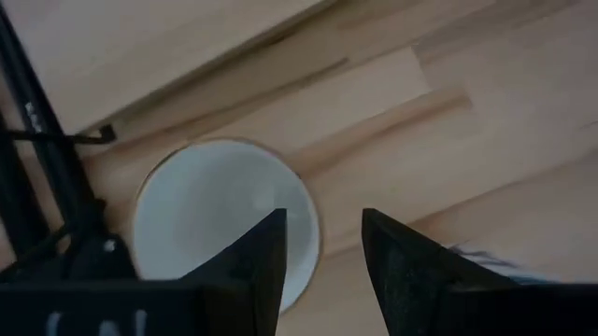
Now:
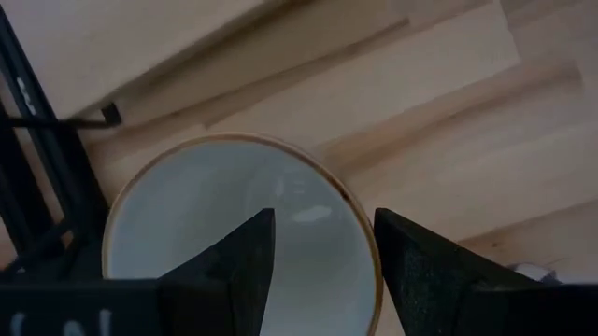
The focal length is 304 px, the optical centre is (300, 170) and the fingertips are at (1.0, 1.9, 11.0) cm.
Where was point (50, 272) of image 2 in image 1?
[54, 272]
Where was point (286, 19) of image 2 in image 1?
[256, 56]
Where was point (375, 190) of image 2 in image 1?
[328, 190]
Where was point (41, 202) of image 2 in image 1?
[40, 210]
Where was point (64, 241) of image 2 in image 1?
[59, 245]
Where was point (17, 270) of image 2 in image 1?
[16, 271]
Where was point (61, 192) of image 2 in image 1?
[61, 201]
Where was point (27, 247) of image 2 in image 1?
[26, 252]
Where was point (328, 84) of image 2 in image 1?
[288, 106]
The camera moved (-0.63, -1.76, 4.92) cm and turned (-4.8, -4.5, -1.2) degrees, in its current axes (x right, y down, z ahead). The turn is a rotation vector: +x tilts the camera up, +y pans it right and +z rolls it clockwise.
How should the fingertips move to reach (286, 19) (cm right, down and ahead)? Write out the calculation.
Same point in image 1: (256, 56)
Lens distortion: small
With the camera's turn undone = (256, 56) rotated by (4.8, 4.5, 1.2) degrees = (282, 26)
Disparity in y = 26 − 19 = 7 px, too small to triangulate
Depth ≈ 19.9 cm
Right of the camera = (x − centre x) × depth ÷ focal length = (286 − 300) × 19.9 ÷ 304 = -0.9 cm
Down from the camera = (y − centre y) × depth ÷ focal length = (19 − 170) × 19.9 ÷ 304 = -9.9 cm
From the fingertips = (right, down, depth) − fingertips = (-0.9, -9.9, 19.9) − (1.0, 1.9, 11.0) = (-1.9, -11.8, 8.9) cm
Between the fingers? no
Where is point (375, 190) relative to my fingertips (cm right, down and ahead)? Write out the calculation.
Same point in image 1: (328, 190)
Lens distortion: small
With the camera's turn undone = (328, 190) rotated by (4.8, 4.5, 1.2) degrees = (352, 165)
Disparity in y = 165 − 190 = -25 px
Pixels from centre = 165 − 170 = -5 px
Depth = (focal length × move down − pixels from centre × move ahead) ÷ disparity = (304 × (-1.76) − (-5) × 4.92) ÷ (-25) = (-535.04 − (-24.6)) ÷ (-25) = -510.44 ÷ (-25) = 20.4 cm
Right of the camera = (x − centre x) × depth ÷ focal length = (375 − 300) × 20.4 ÷ 304 = 5.0 cm
Down from the camera = (y − centre y) × depth ÷ focal length = (190 − 170) × 20.4 ÷ 304 = 1.3 cm
From the fingertips = (right, down, depth) − fingertips = (5.0, 1.3, 20.4) − (1.0, 1.9, 11.0) = (4.0, -0.6, 9.4) cm
Between the fingers? no
